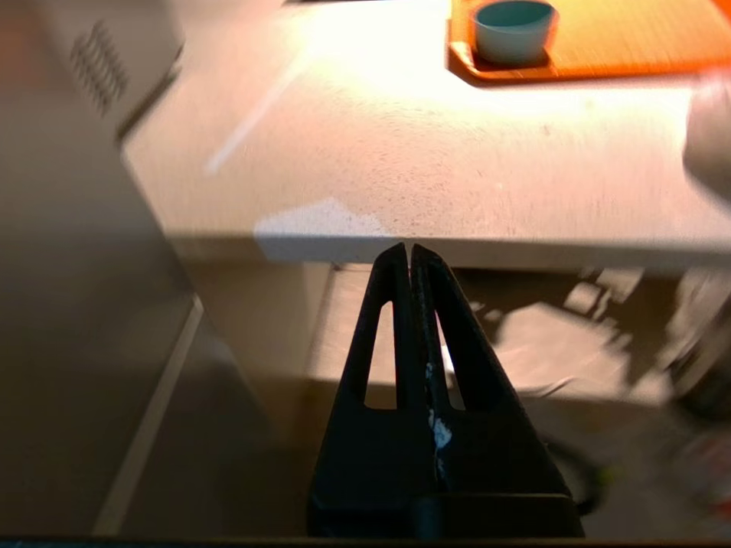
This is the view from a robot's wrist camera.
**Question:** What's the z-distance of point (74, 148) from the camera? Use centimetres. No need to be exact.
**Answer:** 35 centimetres

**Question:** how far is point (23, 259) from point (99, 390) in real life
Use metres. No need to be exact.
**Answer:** 0.12 metres

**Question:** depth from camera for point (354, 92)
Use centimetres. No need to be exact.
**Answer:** 70 centimetres

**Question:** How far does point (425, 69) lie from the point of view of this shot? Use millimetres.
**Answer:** 712 millimetres

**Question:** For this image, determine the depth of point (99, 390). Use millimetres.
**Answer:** 374 millimetres

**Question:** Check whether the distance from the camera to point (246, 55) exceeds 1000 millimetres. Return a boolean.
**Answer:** false

